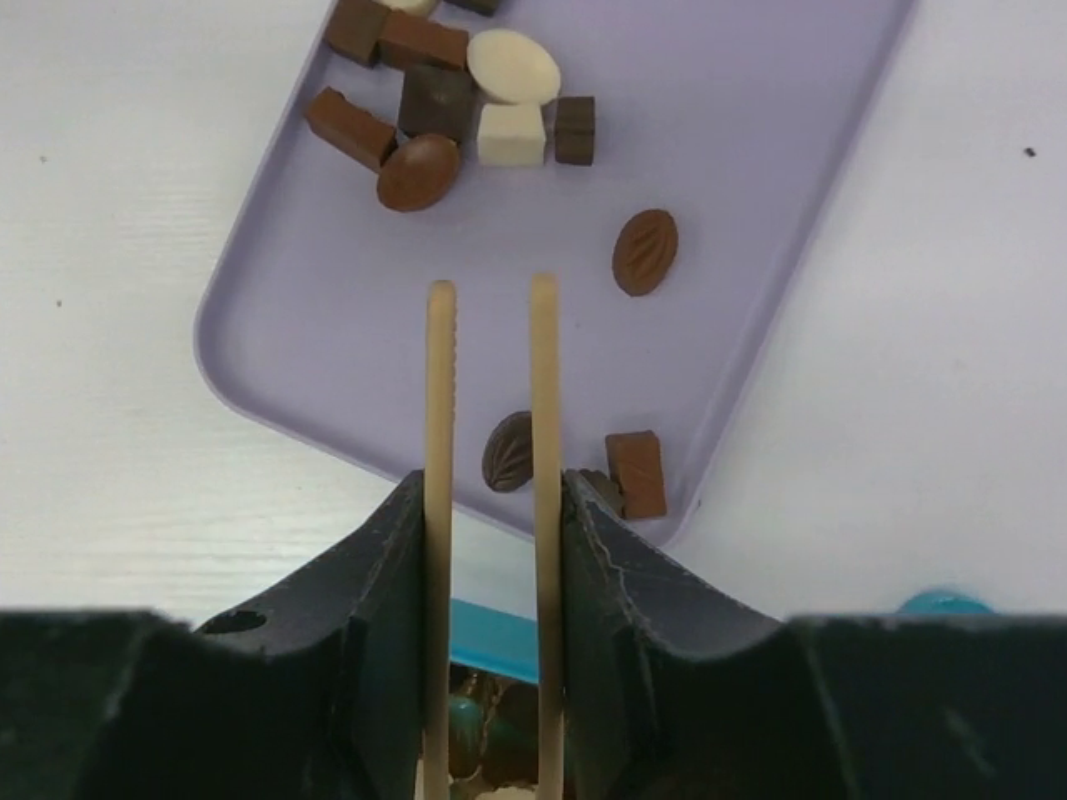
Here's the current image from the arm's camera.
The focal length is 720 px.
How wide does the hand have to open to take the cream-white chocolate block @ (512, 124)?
1.0 inches.
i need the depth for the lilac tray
12.0 inches.
